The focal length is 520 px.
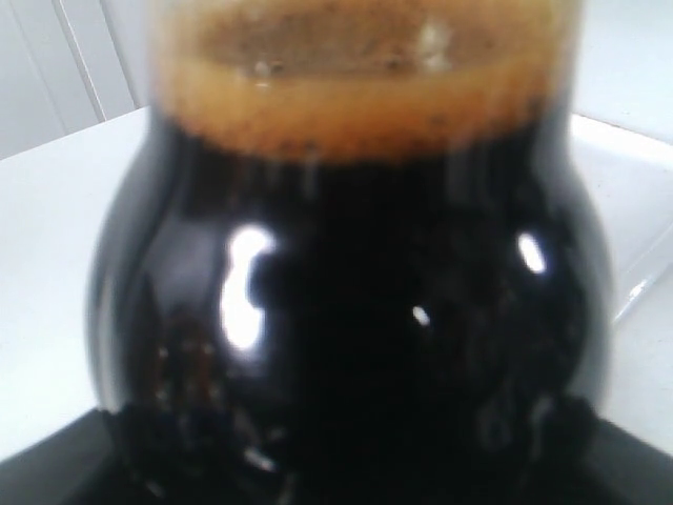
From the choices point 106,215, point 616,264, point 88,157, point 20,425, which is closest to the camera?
point 20,425

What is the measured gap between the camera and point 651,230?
30.5 cm

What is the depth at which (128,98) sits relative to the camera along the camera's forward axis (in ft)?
2.917

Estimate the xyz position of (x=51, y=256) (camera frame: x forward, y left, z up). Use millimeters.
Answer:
(332, 180, -17)

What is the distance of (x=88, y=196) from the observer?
1.259ft

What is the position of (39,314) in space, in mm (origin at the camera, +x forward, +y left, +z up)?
(293, 165, -47)

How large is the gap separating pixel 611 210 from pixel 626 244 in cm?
3.3

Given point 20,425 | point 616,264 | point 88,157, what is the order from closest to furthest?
point 20,425 < point 616,264 < point 88,157

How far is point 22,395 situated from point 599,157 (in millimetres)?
384

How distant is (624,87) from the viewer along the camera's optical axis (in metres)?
0.409

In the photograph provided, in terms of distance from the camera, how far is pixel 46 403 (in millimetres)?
246

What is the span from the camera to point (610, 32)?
0.394 meters

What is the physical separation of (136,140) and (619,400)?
1.297ft

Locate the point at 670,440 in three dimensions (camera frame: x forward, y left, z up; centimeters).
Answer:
(21.0, -13.5, -8.5)

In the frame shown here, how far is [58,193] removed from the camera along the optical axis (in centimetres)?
39.0

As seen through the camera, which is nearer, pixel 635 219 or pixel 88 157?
pixel 635 219

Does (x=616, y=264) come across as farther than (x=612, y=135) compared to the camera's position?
No

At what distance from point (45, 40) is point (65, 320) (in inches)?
25.48

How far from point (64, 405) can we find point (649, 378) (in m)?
0.267

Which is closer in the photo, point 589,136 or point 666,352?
point 666,352

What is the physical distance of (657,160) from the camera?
0.363 metres

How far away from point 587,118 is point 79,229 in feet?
1.301

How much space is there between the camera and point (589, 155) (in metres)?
0.378
